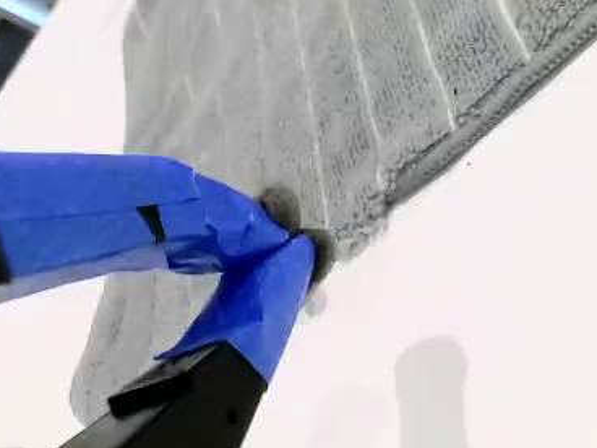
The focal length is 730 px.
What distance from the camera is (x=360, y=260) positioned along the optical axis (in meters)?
0.183

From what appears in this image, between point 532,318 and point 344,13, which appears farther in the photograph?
point 344,13

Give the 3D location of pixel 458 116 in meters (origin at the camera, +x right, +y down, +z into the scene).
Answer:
(0.038, -0.025, 0.170)

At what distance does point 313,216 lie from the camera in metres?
0.204

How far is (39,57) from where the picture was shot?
65.0 cm

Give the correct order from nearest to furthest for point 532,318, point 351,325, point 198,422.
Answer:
point 198,422
point 532,318
point 351,325

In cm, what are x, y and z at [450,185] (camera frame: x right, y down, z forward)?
(3.5, -0.9, 16.5)

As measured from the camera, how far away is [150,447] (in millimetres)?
87

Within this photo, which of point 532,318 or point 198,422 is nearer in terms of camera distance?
point 198,422

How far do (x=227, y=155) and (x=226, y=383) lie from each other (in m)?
0.170

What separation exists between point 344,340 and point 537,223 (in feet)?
0.193

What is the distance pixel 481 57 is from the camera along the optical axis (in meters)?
0.169

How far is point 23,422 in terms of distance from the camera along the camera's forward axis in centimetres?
34.5

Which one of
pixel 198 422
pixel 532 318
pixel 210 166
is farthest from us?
pixel 210 166

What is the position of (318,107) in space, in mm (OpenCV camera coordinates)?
(6, -35, 221)

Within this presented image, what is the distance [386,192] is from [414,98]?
0.026 m

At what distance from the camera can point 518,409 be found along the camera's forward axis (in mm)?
133

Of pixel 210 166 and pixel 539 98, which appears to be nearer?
pixel 539 98

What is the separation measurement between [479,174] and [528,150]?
0.043 ft

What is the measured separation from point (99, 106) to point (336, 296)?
0.937ft

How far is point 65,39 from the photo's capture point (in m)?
0.584

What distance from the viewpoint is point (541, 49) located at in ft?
0.506
